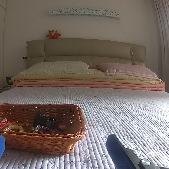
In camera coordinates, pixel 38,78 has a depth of 118.8 cm.
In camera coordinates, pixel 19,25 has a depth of 177.7 cm.
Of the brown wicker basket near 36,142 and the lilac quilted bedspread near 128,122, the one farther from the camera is the lilac quilted bedspread.
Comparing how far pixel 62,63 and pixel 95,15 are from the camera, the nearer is pixel 62,63.
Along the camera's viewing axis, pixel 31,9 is 175.9 cm out.
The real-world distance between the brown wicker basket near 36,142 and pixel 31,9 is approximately 225.2 cm.
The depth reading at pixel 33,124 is 28.1 cm.
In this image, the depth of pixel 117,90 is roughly 110.6 cm.
